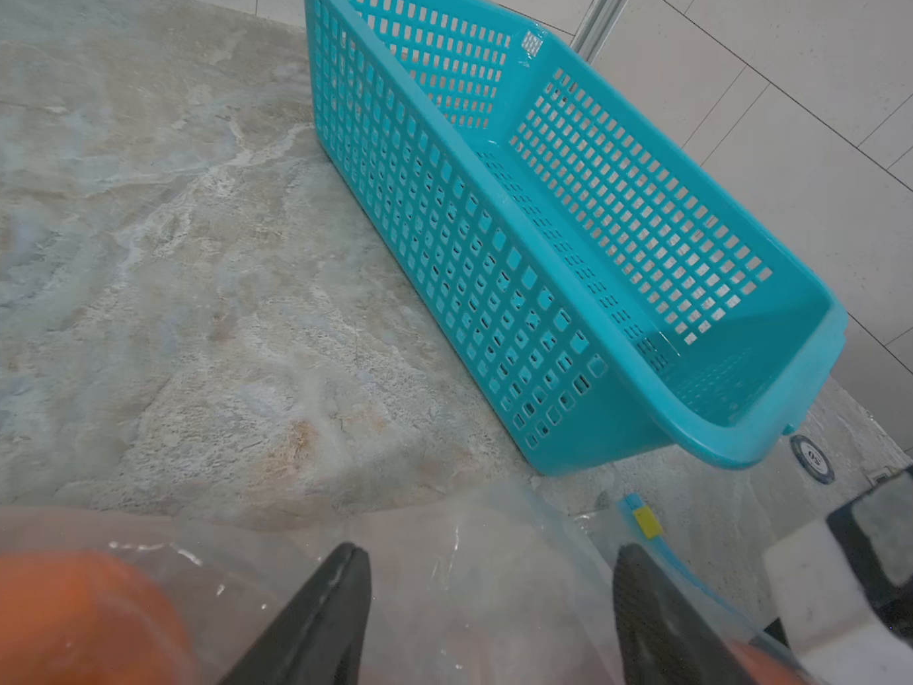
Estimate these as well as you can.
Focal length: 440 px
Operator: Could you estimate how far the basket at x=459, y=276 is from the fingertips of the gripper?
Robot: 13.4 cm
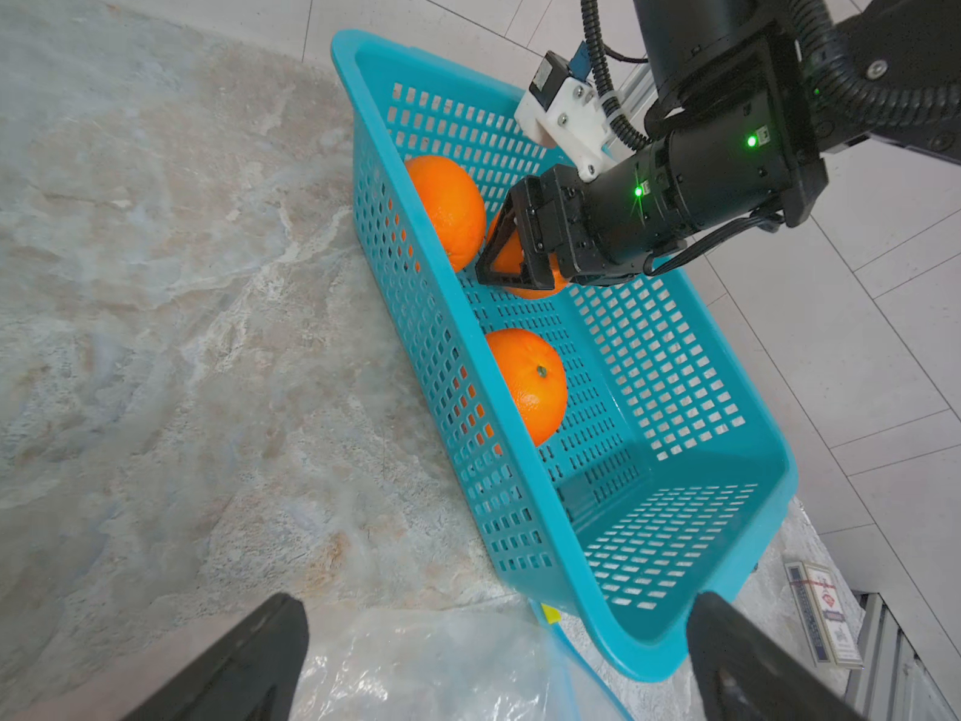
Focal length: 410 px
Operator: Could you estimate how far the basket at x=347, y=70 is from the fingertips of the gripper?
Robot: 25.2 cm
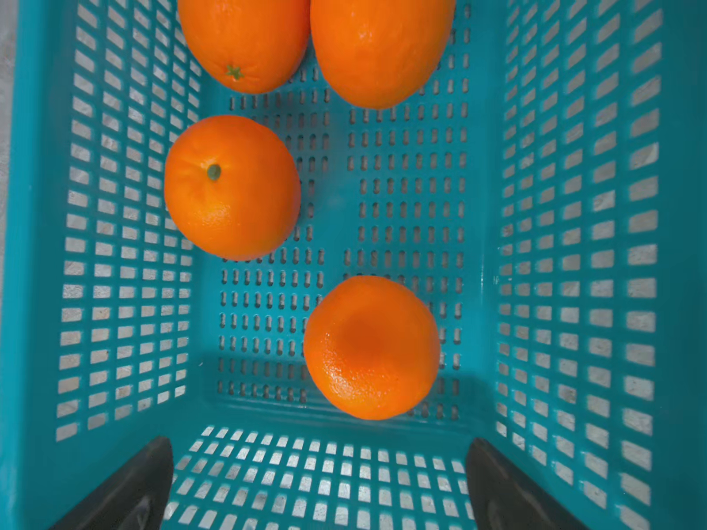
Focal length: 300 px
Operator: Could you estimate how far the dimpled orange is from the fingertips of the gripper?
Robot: 5.9 cm
